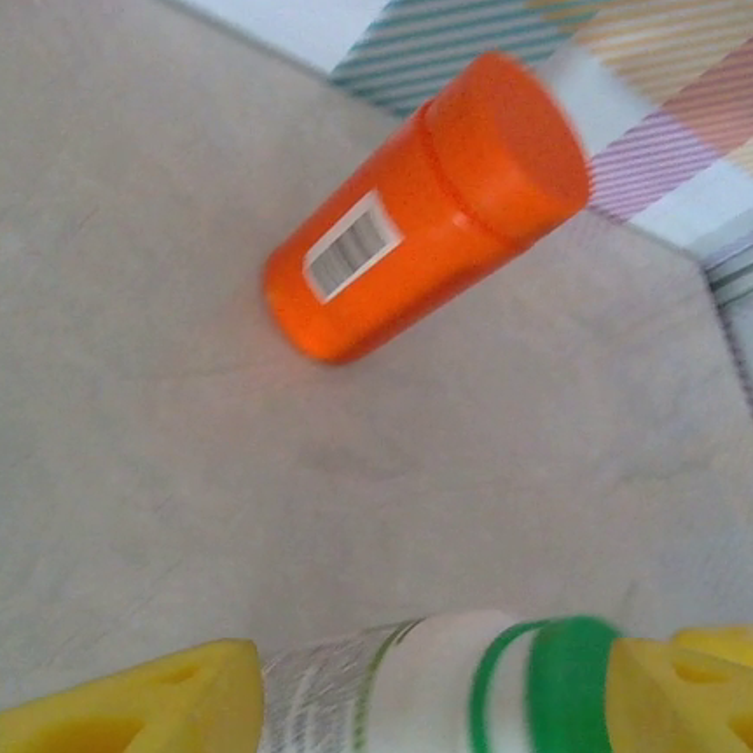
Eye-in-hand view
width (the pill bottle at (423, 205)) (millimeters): 48
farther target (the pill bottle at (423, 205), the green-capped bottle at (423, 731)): pill bottle
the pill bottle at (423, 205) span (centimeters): 11.5
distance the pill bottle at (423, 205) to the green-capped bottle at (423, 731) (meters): 0.134
